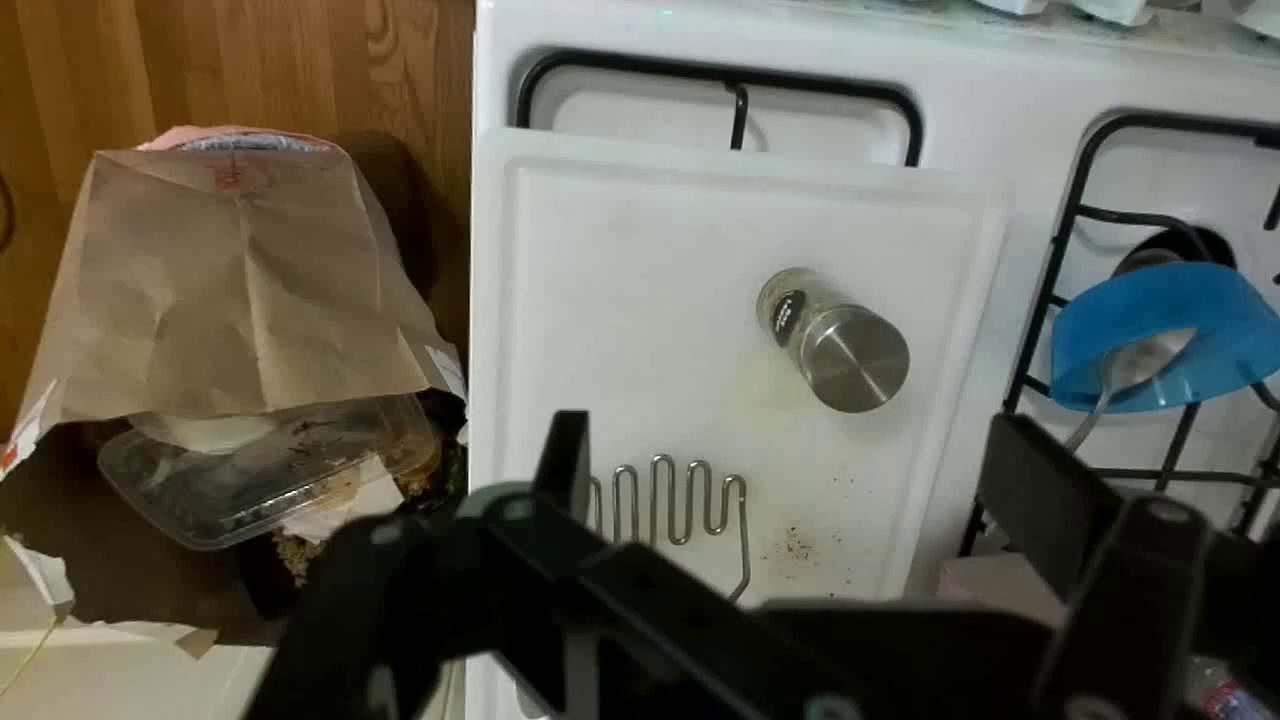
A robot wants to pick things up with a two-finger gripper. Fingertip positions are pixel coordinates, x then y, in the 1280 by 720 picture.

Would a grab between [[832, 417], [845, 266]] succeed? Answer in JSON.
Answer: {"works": true}

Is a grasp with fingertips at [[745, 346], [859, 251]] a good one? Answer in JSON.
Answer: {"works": false, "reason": "slips"}

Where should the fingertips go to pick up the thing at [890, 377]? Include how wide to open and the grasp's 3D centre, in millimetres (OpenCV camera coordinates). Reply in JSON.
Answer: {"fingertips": [[786, 394], [888, 290]], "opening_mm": 66, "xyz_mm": [89, -9, 338]}

